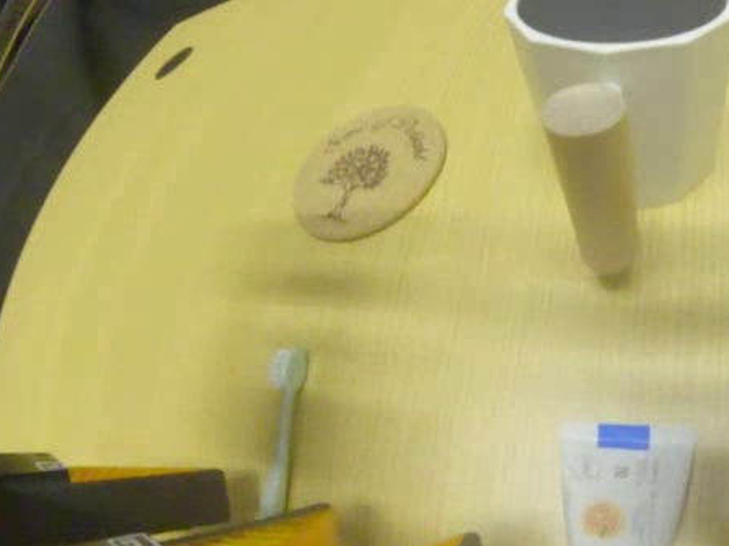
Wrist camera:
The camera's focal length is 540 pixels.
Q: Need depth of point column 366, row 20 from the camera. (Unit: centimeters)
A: 40.0
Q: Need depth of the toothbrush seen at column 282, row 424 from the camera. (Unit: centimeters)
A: 24.5
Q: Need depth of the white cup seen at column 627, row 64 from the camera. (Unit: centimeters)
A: 13.3
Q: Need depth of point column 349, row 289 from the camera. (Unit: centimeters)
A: 26.0
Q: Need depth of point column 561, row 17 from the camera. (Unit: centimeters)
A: 17.8
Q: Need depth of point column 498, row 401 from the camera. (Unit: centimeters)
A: 19.6
